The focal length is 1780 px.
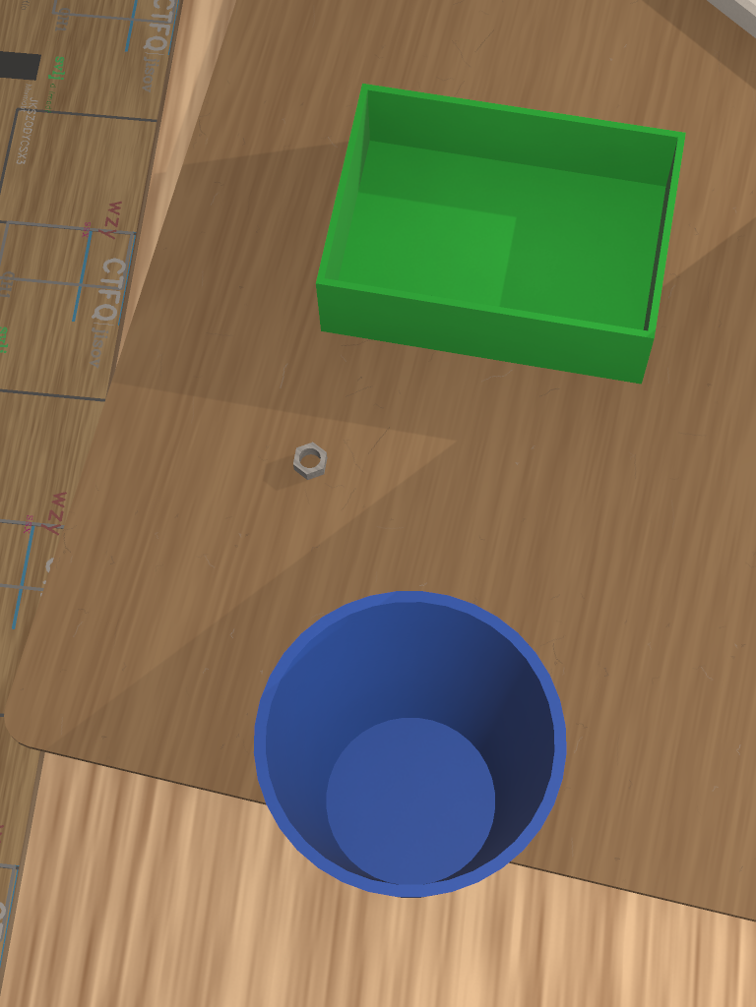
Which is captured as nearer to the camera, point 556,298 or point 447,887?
point 447,887

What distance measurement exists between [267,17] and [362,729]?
0.26 meters

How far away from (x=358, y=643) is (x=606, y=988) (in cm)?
12.5

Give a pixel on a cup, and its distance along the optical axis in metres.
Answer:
(409, 743), 0.523 metres

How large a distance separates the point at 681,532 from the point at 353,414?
0.11m

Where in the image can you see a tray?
[500, 233]

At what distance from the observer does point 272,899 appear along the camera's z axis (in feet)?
1.69

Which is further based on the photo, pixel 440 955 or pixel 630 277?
pixel 630 277

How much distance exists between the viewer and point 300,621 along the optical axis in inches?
21.32

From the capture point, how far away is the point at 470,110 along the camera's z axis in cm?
57.2

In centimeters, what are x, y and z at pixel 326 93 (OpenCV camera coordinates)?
(-1.8, -14.1, 61.0)

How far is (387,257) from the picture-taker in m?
0.58

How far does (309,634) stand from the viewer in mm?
459

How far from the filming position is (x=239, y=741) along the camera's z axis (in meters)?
0.53

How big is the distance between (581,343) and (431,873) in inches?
6.61

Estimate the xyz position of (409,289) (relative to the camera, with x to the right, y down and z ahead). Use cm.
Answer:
(1.0, -7.0, 57.9)

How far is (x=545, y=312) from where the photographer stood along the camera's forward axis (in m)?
0.57

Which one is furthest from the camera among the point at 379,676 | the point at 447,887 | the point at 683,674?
the point at 683,674

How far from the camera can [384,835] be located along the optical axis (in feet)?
1.68
